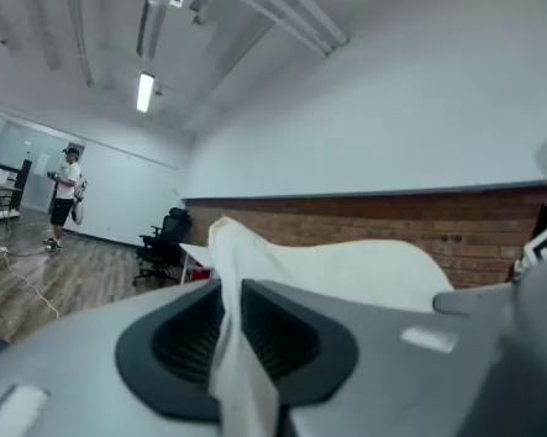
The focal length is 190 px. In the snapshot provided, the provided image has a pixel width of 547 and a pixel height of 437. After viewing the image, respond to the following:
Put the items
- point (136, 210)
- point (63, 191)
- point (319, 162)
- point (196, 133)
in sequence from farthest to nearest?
point (196, 133) > point (136, 210) > point (63, 191) > point (319, 162)

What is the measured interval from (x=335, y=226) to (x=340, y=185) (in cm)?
29.8

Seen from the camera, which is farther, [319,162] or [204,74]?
[204,74]

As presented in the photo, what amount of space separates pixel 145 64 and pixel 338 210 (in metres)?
3.565

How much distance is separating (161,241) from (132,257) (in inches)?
53.02

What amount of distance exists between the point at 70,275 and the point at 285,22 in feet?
11.870

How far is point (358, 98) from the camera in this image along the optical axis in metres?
1.151

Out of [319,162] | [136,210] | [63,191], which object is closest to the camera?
[319,162]

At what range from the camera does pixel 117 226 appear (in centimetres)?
325.1

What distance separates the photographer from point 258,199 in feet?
6.704

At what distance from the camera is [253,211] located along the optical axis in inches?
81.42

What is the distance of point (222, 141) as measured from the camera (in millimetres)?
2783

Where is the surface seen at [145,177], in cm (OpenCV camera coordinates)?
(-288.3, -89.6, 347.8)

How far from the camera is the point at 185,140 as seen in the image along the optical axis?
3.942m

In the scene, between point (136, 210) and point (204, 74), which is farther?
point (136, 210)

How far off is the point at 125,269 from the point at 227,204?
2016 millimetres

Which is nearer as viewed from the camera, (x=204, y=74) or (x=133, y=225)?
(x=204, y=74)

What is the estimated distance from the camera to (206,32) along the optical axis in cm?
116.7

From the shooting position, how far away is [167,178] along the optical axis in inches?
149.61

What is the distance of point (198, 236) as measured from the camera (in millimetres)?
3094

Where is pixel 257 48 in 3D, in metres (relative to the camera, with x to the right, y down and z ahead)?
(-0.079, -2.010, 1.696)

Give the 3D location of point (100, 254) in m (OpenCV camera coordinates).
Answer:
(-3.074, 0.802, 2.489)

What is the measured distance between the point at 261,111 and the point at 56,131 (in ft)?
14.894
